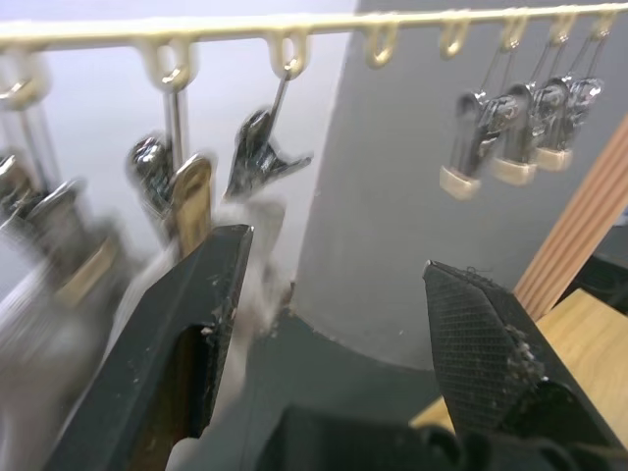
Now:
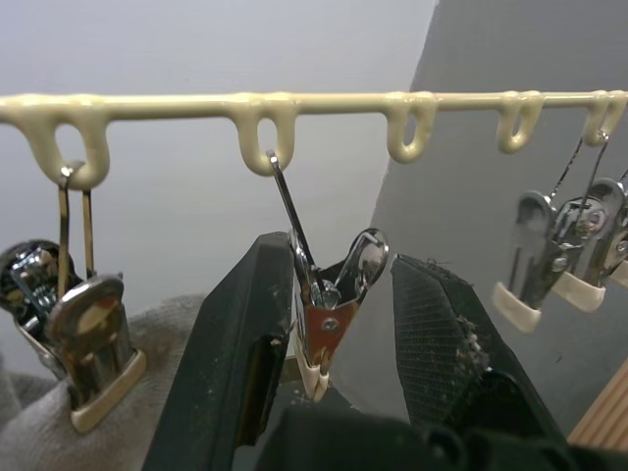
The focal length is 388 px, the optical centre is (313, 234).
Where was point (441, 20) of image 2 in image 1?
out of view
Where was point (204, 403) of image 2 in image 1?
on the gripper
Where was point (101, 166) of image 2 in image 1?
moved
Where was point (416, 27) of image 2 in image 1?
out of view
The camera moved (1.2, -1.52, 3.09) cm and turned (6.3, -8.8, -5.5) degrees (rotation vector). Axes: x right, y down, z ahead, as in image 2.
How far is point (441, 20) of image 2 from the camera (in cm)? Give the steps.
Same point in image 1: out of view, so can't triangulate
Depth ≈ 76.3 cm
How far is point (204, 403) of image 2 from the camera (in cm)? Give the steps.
Same point in image 1: it moves with the camera, so can't triangulate
Depth ≈ 5.6 cm
